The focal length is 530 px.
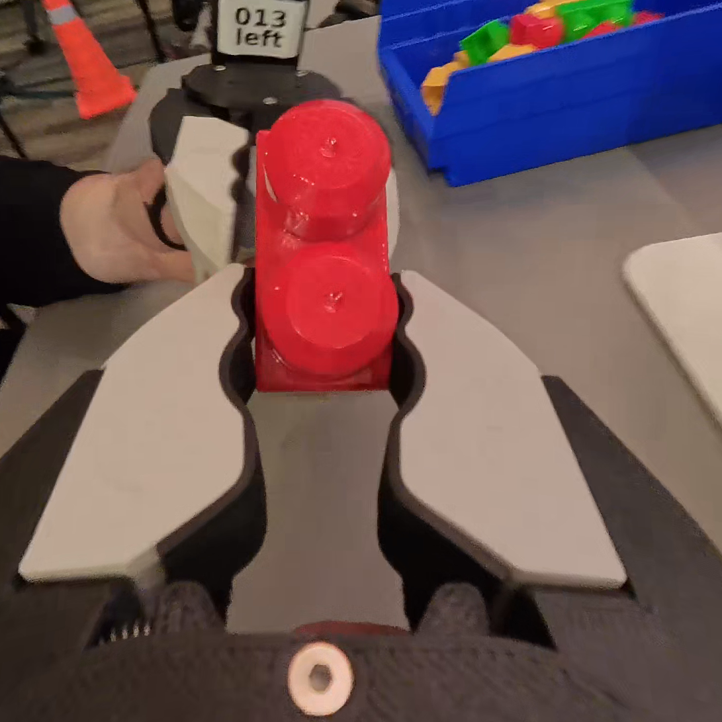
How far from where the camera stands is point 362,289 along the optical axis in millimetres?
103

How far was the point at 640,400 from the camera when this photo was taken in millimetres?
299

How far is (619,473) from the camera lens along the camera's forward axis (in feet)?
0.267

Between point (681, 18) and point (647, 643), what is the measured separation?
1.400 feet

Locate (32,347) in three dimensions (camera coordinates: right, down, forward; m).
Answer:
(-0.248, -0.014, 0.382)

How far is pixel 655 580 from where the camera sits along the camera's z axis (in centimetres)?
6.9

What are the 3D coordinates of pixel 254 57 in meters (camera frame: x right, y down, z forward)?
(-0.053, -0.151, 0.243)

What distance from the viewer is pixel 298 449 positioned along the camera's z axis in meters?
0.306

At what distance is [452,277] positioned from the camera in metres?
0.373

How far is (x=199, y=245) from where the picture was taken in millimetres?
163

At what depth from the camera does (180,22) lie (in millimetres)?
2094

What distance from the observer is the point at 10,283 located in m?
0.374

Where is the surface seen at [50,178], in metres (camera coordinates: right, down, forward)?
(-0.228, -0.137, 0.360)
